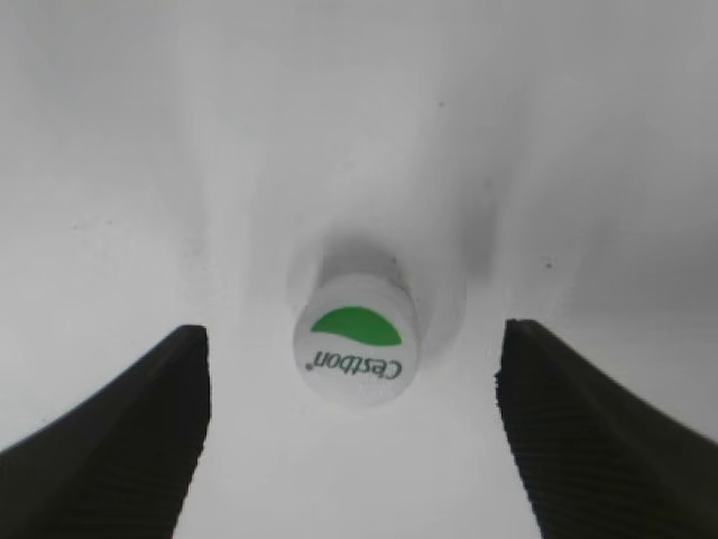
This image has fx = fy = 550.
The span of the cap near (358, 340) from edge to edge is 29 millimetres.
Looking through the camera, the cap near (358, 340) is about 127 millimetres away.
